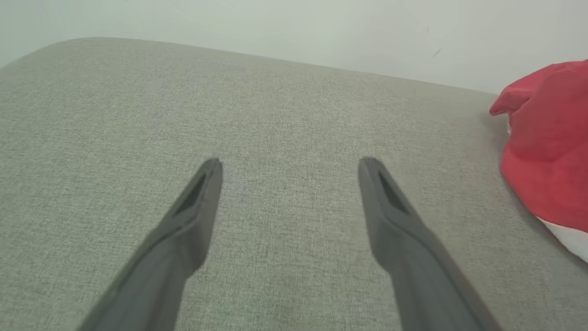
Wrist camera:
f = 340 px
What is the depth value of the surface at (13,207)?
Answer: 20.0 centimetres
Has the surface at (31,121) got more than 10 centimetres of space between it and the camera? Write 1 for yes and 0 for no.
Answer: 1
In this photo, does the surface at (33,323) lie less than 7.6 centimetres from the point the shot was taken from? Write 1 for yes and 0 for no.
Answer: 0
How far off is the surface at (494,151) from whoever took this picture?
Answer: 31.2 centimetres
whats closer to the camera the surface at (49,22) or the surface at (403,143)
Answer: the surface at (403,143)
Tell me the distance from the viewpoint to the surface at (336,283).
Answer: 19.2 centimetres
